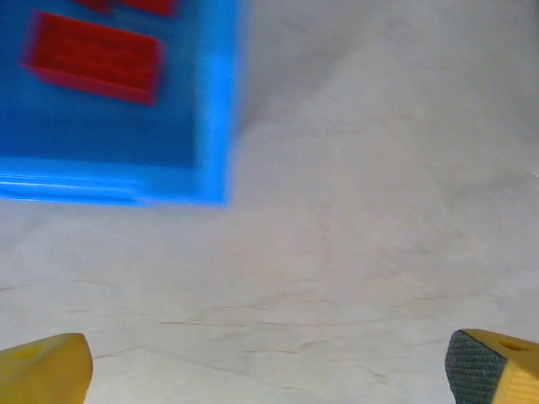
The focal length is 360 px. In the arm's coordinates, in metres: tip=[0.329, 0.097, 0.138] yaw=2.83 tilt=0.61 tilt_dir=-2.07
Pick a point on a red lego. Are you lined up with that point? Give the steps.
Red lego: at (77, 54)
Where the gripper would land if lowered straight down: (242, 305)
Gap right in the picture: about -0.093 m
Gap up in the picture: about 0.137 m
Picture right, in the arm's axes = (cos(yaw), sin(yaw)) = (cos(2.83), sin(2.83)) = (-0.952, 0.307)
Picture up, in the arm's axes = (-sin(yaw), cos(yaw)) = (-0.307, -0.952)
Move = gap right * picture right + gap up * picture up = -0.093 * (-0.952, 0.307) + 0.137 * (-0.307, -0.952) = (0.046, -0.159) m
New position = tip + move = (0.329, 0.097) + (0.046, -0.159) = (0.375, -0.062) m
Length of the move = sqrt(0.046^2 + (-0.159)^2) = 0.166 m
Lined up (within 0.02 m)? 0.166 >= 0.02, so no
